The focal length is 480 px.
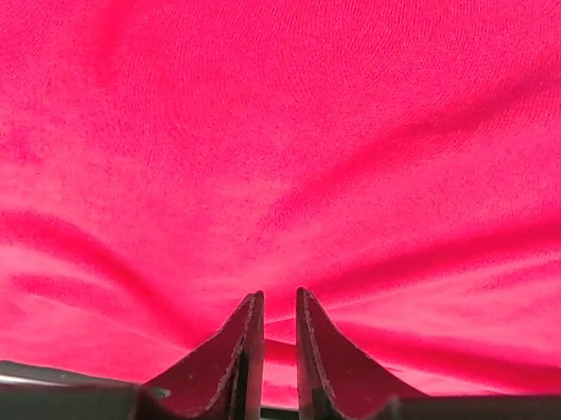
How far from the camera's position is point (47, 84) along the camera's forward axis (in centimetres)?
16.6

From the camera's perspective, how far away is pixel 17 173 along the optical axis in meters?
0.195

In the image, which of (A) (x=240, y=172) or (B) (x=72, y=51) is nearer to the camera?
(B) (x=72, y=51)

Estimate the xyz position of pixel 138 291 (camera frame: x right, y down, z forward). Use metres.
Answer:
(-0.072, 0.042, 0.243)

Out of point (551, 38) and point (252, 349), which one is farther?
point (551, 38)

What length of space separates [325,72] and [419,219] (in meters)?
0.077

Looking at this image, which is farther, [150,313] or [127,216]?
[150,313]

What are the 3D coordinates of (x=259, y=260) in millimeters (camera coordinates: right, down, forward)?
(-10, 24, 224)

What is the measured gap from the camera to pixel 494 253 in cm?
21.1

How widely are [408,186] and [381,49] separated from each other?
2.27 inches

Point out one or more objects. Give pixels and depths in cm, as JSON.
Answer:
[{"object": "red cloth", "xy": [289, 131], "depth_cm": 17.7}]

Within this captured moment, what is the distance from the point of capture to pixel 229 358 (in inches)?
3.57

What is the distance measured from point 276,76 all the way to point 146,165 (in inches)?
2.53

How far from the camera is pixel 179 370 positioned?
0.085 m

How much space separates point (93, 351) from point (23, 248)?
9.6 centimetres

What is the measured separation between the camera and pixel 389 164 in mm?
185

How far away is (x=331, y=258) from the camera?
0.220 meters

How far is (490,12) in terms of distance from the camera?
147 mm
